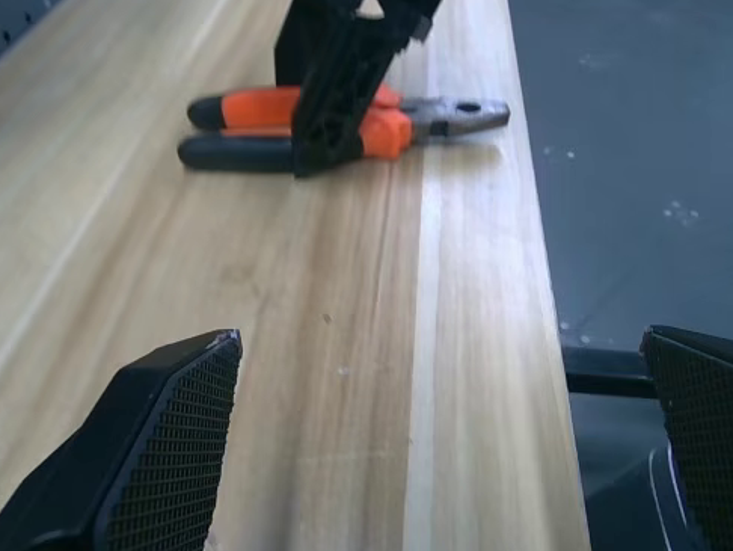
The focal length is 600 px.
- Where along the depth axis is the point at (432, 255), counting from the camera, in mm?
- 244 mm
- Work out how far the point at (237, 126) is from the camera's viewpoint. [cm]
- 28.6 cm
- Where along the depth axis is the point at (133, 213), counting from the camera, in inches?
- 10.1 in
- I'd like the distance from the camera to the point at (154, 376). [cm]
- 7.8 cm
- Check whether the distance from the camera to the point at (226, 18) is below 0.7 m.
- yes
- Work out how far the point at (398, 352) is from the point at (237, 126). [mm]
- 143 mm
